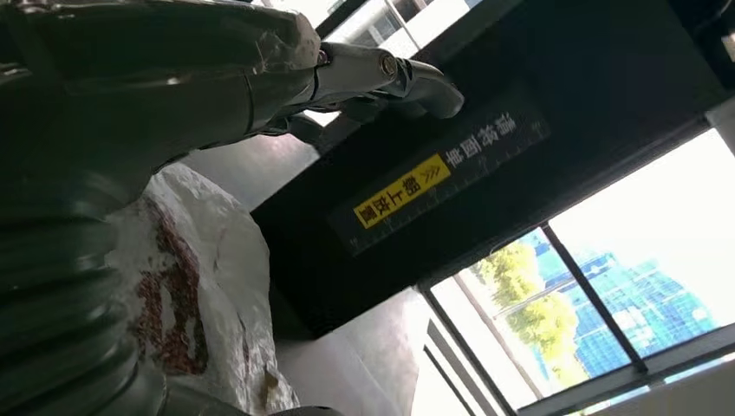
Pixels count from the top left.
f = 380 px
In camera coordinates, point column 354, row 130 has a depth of 0.317 m.
